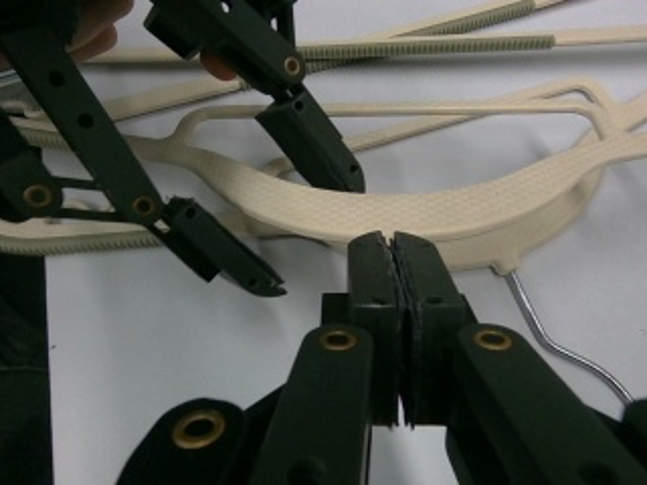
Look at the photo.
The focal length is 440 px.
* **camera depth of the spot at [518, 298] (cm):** 15
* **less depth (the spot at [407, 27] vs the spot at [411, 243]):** spot at [411, 243]
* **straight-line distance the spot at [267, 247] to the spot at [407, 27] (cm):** 13
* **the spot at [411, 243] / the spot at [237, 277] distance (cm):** 6
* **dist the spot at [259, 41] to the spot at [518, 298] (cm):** 12
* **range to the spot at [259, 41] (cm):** 12
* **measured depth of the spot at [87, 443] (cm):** 14
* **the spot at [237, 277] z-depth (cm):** 13
